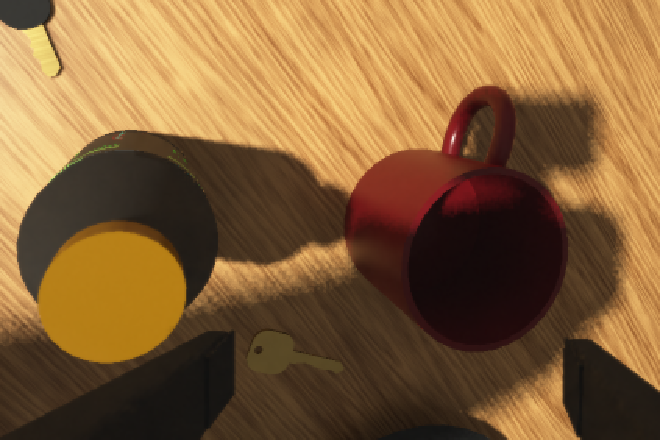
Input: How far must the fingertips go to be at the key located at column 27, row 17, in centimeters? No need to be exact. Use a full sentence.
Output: The Euclidean distance from the gripper fingertips to the key located at column 27, row 17 is 22 centimeters.
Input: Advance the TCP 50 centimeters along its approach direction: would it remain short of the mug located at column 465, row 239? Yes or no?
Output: No
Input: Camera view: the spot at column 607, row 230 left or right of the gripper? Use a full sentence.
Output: Horizontally, the spot at column 607, row 230 is offset from the gripper to the right.
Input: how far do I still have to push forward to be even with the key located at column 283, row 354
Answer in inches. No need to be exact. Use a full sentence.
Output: Along where the gripper points, the separation between its tips and the key located at column 283, row 354 is 7 inches.
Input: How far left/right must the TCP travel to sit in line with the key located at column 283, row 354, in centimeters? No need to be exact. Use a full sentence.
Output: The side-to-side move that centers the gripper on the key located at column 283, row 354 is 7 centimeters left.
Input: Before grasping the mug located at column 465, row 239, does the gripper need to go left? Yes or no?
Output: No
